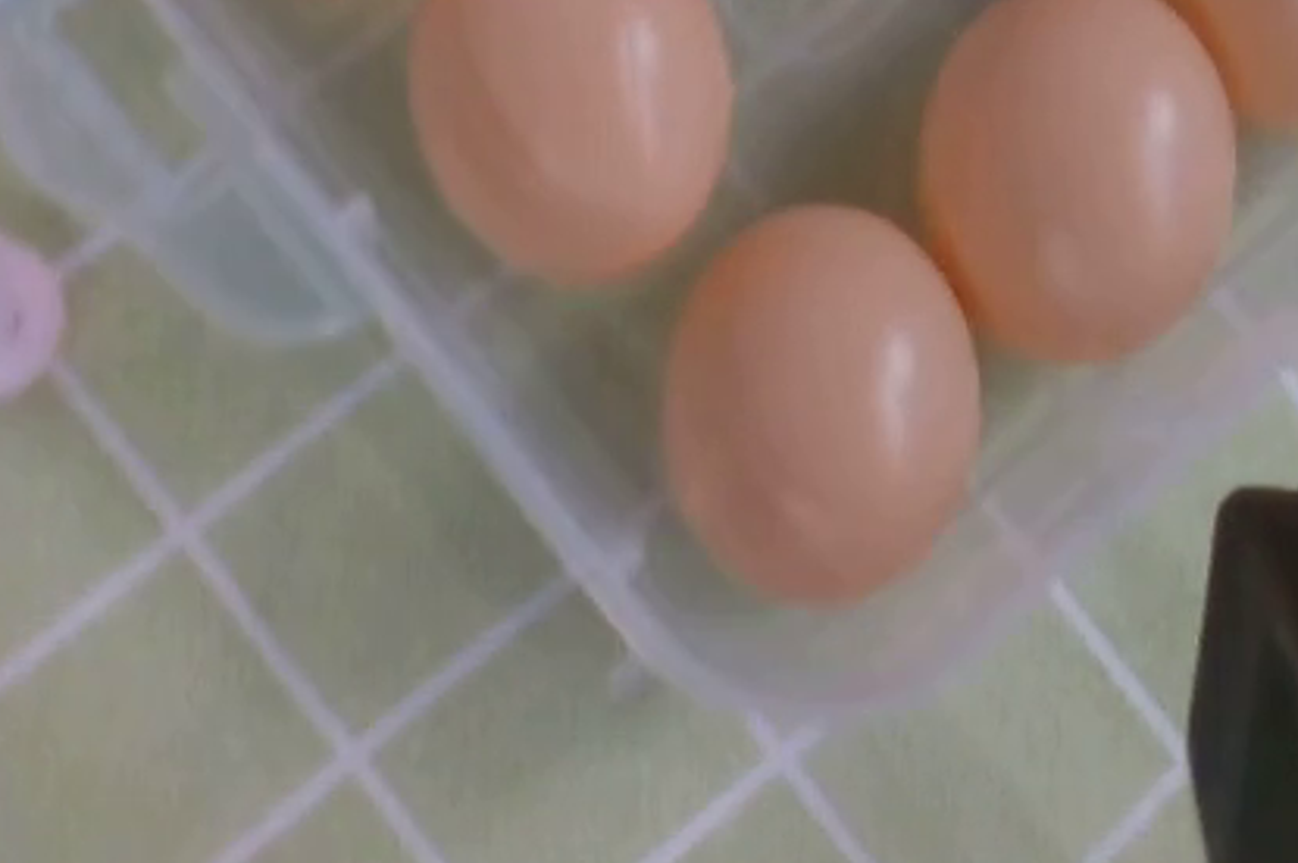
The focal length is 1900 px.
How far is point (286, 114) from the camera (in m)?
0.287
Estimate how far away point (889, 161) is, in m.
0.291
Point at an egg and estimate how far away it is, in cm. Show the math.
Position in the image: (821, 383)
Edges: (822, 207), (822, 605)
Size in the image = 605 - 207 = 398 px
True size ≈ 5.3 cm
Distance from the camera = focal length · true size / size in the image = 1900 · 5.3 / 398 = 25.3 cm
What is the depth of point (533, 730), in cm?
28.2
